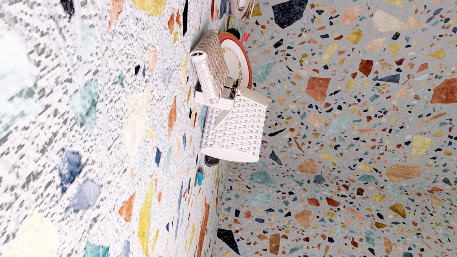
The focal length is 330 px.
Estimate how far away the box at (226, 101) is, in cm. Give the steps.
Endpoints: (196, 85), (267, 105)
True size ≈ 18.8 cm
Size in the image = sqrt((267 - 196)^2 + (105 - 85)^2) = 74 px
Distance = focal length * true size / size in the image = 330 * 18.8 / 74 = 83.8 cm
